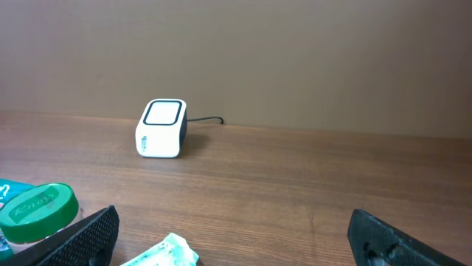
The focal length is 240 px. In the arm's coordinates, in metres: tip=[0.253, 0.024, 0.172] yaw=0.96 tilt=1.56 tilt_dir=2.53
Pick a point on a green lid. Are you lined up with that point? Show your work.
Green lid: pixel (40, 211)
Where the gripper would land if it went straight down: below the image
Gap right in the image ≈ -0.195 m
Gap up in the image ≈ 0.111 m
Image right, in the arm's axes = (cos(yaw), sin(yaw)) = (cos(0.96), sin(0.96)) = (0.574, 0.819)
Image up, in the arm's axes = (-sin(yaw), cos(yaw)) = (-0.819, 0.574)
Move = gap right × image right + gap up × image up = -0.195 × (0.574, 0.819) + 0.111 × (-0.819, 0.574) = (-0.203, -0.096) m
Goal = tip + move = (0.253, 0.024) + (-0.203, -0.096) = (0.050, -0.072) m
Length of the move = √((-0.203)² + (-0.096)²) = 0.225 m
Lined up (within 0.02 m)? 0.225 ≥ 0.02, so no
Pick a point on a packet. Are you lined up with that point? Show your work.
Packet: pixel (171, 253)
Where the gripper would land if it went straight down: below the image
Gap right in the image ≈ -0.067 m
Gap up in the image ≈ 0.110 m
Image right, in the arm's axes = (cos(yaw), sin(yaw)) = (cos(0.96), sin(0.96)) = (0.574, 0.819)
Image up, in the arm's axes = (-sin(yaw), cos(yaw)) = (-0.819, 0.574)
Move = gap right × image right + gap up × image up = -0.067 × (0.574, 0.819) + 0.110 × (-0.819, 0.574) = (-0.129, 0.008) m
Goal = tip + move = (0.253, 0.024) + (-0.129, 0.008) = (0.124, 0.032) m
Length of the move = √((-0.129)² + 0.008²) = 0.129 m
Lined up (within 0.02 m)? 0.129 ≥ 0.02, so no
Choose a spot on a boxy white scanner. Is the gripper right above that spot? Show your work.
Boxy white scanner: pixel (161, 129)
Where the gripper would land if it went straight down: below the image
Gap right in the image ≈ -0.144 m
Gap up in the image ≈ 0.363 m
Image right, in the arm's axes = (cos(yaw), sin(yaw)) = (cos(0.96), sin(0.96)) = (0.574, 0.819)
Image up, in the arm's axes = (-sin(yaw), cos(yaw)) = (-0.819, 0.574)
Move = gap right × image right + gap up × image up = -0.144 × (0.574, 0.819) + 0.363 × (-0.819, 0.574) = (-0.380, 0.090) m
Goal = tip + move = (0.253, 0.024) + (-0.380, 0.090) = (-0.127, 0.114) m
Length of the move = √((-0.380)² + 0.090²) = 0.391 m
Lined up (within 0.02 m)? 0.391 ≥ 0.02, so no
